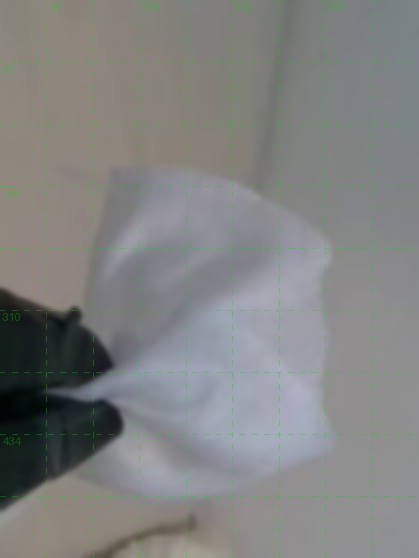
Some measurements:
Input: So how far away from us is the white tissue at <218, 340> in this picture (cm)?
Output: 11.0 cm
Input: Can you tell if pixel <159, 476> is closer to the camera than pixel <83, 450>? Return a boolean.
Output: false
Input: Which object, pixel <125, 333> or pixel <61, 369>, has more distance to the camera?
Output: pixel <125, 333>
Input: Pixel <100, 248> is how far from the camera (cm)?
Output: 12.2 cm
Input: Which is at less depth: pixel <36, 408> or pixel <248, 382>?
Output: pixel <36, 408>
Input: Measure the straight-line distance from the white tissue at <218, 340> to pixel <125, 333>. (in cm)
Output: 1.4 cm
